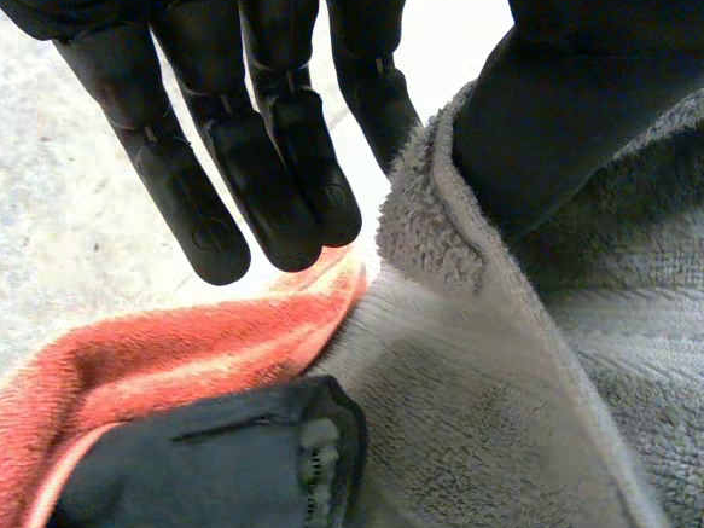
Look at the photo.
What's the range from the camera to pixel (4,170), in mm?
~477mm.
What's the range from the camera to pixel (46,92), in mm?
~487mm.
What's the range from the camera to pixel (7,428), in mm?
~153mm.
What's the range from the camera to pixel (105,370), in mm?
~183mm.
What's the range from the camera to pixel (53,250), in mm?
~506mm.
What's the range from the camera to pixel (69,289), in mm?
~518mm.
